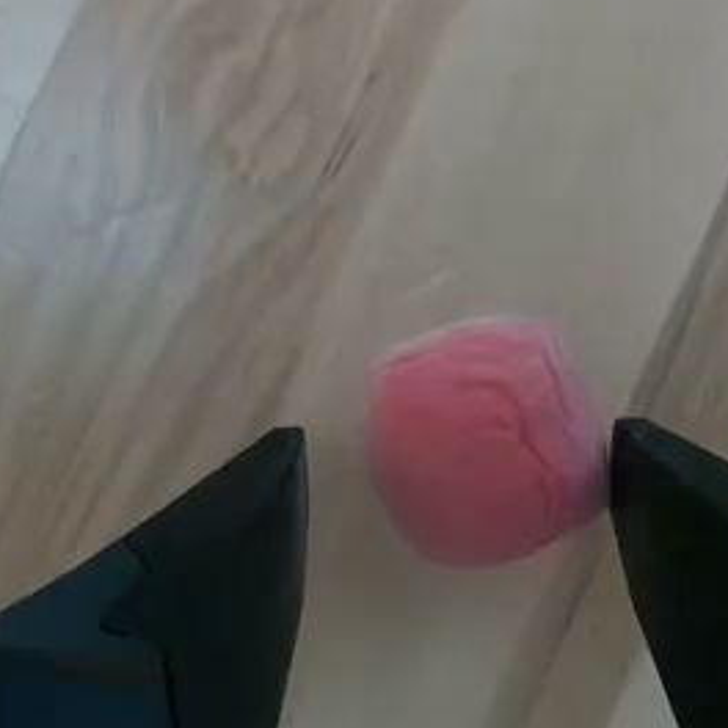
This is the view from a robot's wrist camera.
<question>Please work out how wide the pink toy ball is. (in mm) Reply in plain English.</question>
<answer>The physical width of the pink toy ball comes out to 30 mm.</answer>
<question>Range to the pink toy ball, in mm? Reply in plain English.</question>
<answer>The range from the camera to the pink toy ball is 114 mm.</answer>
